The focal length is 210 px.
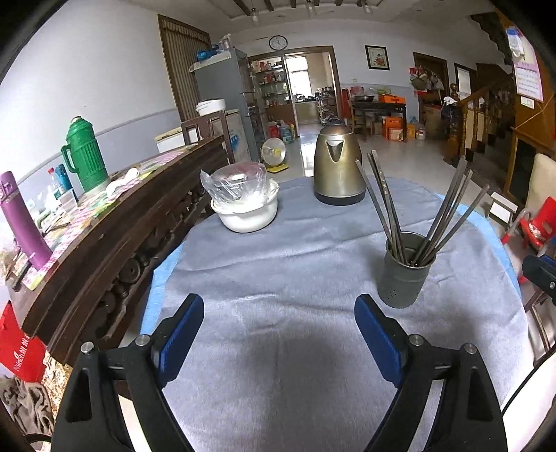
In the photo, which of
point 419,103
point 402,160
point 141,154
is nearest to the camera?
point 141,154

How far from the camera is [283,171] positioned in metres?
2.58

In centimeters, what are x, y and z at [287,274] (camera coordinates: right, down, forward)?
(1.9, 6.8, 40.4)

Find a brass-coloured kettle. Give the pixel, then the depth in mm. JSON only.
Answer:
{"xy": [337, 167], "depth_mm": 513}

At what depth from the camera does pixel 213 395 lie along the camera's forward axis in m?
0.24

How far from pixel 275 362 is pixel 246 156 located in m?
2.51

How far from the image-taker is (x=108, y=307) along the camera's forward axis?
325mm

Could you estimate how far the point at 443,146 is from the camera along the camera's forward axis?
2886 millimetres

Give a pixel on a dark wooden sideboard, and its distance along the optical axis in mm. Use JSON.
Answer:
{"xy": [122, 216], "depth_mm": 377}

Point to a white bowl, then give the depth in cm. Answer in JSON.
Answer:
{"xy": [245, 212], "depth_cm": 47.2}

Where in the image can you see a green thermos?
(85, 153)

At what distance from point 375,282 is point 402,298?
73mm

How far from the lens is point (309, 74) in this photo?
3620 mm

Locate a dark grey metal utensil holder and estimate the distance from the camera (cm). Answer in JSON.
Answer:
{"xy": [405, 278], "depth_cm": 25.3}

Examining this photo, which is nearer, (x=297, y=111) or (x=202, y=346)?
(x=202, y=346)

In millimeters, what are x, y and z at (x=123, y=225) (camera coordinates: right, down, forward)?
(-339, -29, 382)

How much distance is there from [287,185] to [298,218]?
0.22 meters

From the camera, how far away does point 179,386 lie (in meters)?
0.25

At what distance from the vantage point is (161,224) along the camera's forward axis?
0.52 metres

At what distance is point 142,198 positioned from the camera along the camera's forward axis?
1.448ft

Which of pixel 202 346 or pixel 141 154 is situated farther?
pixel 141 154

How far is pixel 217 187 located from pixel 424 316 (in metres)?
0.49
